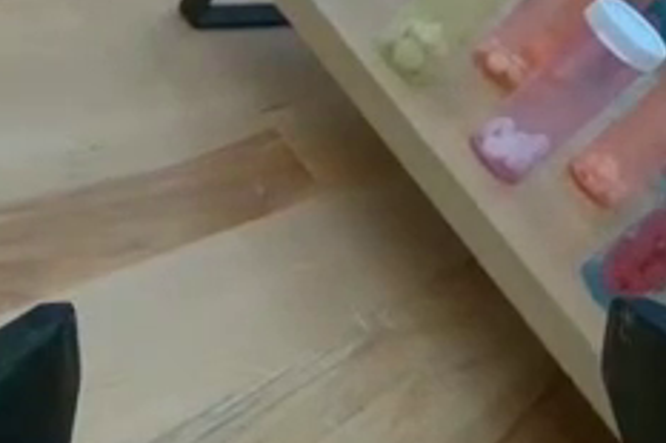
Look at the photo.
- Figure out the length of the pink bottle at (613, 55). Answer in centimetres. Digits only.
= 6.5
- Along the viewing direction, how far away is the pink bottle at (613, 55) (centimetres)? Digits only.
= 26.9
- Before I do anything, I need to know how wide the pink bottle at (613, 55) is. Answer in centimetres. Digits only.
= 2.2
